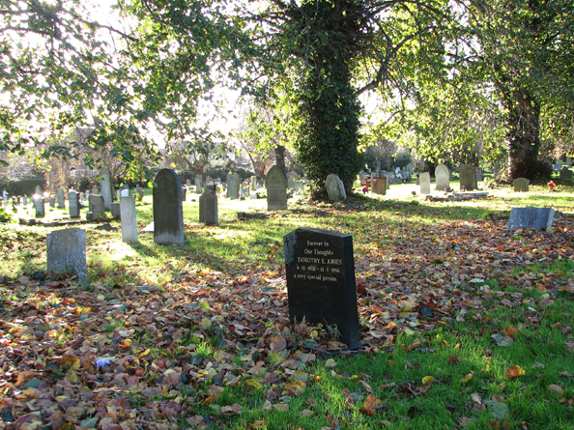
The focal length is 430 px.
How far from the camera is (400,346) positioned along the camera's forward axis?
4.08 metres

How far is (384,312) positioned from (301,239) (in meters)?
1.42

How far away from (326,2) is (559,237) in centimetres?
1235

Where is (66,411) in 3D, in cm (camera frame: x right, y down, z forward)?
(-153, 136, 293)

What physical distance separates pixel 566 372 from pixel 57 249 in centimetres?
716

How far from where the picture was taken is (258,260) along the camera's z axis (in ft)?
27.5

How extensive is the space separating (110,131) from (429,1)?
13.8m

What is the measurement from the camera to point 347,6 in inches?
664

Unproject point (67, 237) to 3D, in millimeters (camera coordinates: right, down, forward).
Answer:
(-3706, 375, 7130)

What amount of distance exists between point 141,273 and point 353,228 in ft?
20.2

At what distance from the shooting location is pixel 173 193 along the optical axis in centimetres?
1030

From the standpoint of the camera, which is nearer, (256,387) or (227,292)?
(256,387)

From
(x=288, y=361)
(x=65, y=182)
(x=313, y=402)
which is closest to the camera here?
(x=313, y=402)

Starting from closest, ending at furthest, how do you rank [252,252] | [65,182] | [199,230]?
[252,252] → [199,230] → [65,182]

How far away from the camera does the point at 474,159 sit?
33806 millimetres

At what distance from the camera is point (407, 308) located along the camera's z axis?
5.03 metres

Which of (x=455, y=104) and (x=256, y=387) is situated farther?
(x=455, y=104)

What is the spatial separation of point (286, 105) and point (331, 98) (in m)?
1.97

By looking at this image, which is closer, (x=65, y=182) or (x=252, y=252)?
(x=252, y=252)

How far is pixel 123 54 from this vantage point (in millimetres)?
8263

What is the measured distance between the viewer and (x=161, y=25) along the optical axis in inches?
324

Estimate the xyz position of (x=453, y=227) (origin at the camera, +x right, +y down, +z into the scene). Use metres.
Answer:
(4.38, 0.33, 11.26)

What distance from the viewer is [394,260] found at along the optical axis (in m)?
7.63
